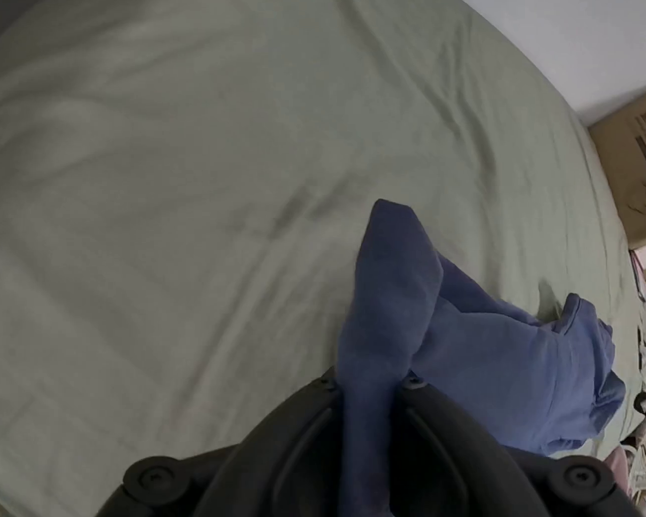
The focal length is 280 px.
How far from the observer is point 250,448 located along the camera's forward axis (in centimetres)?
6.2

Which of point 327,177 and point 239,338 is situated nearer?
point 239,338

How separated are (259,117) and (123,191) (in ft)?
0.331

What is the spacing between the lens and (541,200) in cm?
30.2

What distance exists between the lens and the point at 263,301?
0.148 metres

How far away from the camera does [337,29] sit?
241 millimetres

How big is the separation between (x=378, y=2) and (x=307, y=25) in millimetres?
194

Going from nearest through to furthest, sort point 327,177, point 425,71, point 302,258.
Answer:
point 302,258, point 327,177, point 425,71

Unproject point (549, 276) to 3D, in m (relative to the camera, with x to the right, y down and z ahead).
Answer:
(0.266, 0.024, 0.261)

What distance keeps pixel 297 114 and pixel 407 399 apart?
0.629ft

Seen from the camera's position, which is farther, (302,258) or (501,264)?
(501,264)

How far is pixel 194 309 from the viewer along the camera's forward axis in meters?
0.135

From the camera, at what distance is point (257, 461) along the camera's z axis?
5.7 cm

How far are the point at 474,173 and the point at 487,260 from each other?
94mm

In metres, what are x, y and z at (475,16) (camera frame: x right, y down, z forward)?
(0.404, -0.704, 0.528)

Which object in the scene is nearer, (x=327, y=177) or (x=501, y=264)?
(x=327, y=177)

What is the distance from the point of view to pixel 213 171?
157 mm

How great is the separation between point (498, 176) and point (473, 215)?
90mm

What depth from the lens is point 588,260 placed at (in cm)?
33.1

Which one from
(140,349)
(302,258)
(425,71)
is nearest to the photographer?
(140,349)

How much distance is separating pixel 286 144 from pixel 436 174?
0.131 metres

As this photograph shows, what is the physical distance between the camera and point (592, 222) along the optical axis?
0.394 meters

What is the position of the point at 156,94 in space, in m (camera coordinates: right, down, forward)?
(-0.120, -0.110, 0.154)
